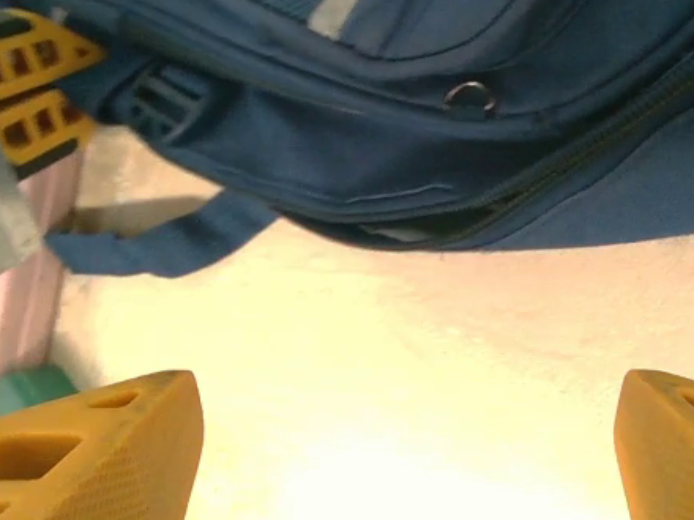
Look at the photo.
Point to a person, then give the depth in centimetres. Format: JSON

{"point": null, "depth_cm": null}

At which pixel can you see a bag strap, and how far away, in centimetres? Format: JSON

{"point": [158, 245], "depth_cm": 26}

